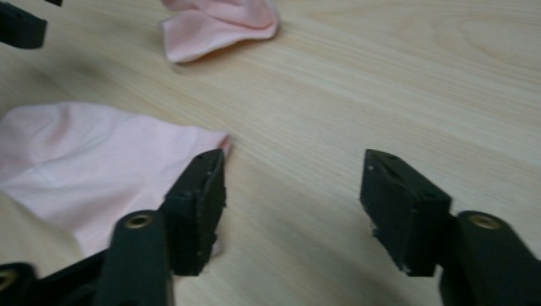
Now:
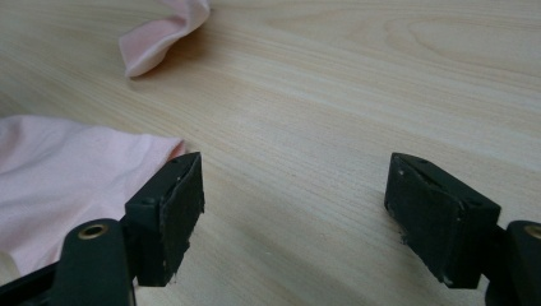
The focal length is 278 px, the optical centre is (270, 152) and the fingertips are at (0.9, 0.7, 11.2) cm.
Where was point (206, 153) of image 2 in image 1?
[250, 148]
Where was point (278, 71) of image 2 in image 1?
[321, 67]
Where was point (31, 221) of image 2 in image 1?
[90, 205]
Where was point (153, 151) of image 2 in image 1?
[200, 143]
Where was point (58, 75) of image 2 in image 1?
[98, 62]
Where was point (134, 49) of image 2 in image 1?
[177, 39]
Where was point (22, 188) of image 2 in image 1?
[79, 173]
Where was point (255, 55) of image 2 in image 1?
[298, 50]
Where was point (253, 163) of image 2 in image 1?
[297, 160]
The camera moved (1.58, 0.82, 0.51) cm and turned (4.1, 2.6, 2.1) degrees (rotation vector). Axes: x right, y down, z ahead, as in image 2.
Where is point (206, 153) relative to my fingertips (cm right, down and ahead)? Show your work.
Same point in image 1: (250, 148)
Lens distortion: small
Corrected for the turn = (250, 148) rotated by (-4.1, -2.6, -2.1) degrees = (237, 169)
Disparity in x = 237 - 206 = 31 px
Pixels from centre = 237 - 270 = -33 px
Depth = (focal length · move right - pixels from centre · move ahead) / disparity = (278 · 1.58 - (-33) · 0.51) / 31 = (439.24 - (-16.83)) / 31 = 456.07 / 31 = 14.7 cm
Right of the camera = (x - centre x) · depth / focal length = (206 - 270) · 14.7 / 278 = -3.4 cm
Down from the camera = (y - centre y) · depth / focal length = (153 - 152) · 14.7 / 278 = 0.1 cm
Offset = (right, down, depth) - fingertips = (-3.4, 0.1, 14.7) - (0.9, 0.7, 11.2) = (-4.3, -0.6, 3.5) cm
If I closed now, would that point be between the fingertips? no
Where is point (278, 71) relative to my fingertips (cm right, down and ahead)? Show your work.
Same point in image 1: (321, 67)
Lens distortion: small
Corrected for the turn = (321, 67) rotated by (-4.1, -2.6, -2.1) degrees = (305, 87)
Disparity in x = 305 - 278 = 27 px
Pixels from centre = 305 - 270 = 35 px
Depth = (focal length · move right - pixels from centre · move ahead) / disparity = (278 · 1.58 - 35 · 0.51) / 27 = (439.24 - 17.85) / 27 = 421.39 / 27 = 15.6 cm
Right of the camera = (x - centre x) · depth / focal length = (278 - 270) · 15.6 / 278 = 0.4 cm
Down from the camera = (y - centre y) · depth / focal length = (71 - 152) · 15.6 / 278 = -4.5 cm
Offset = (right, down, depth) - fingertips = (0.4, -4.5, 15.6) - (0.9, 0.7, 11.2) = (-0.5, -5.2, 4.4) cm
If I closed now, would that point be between the fingertips? no
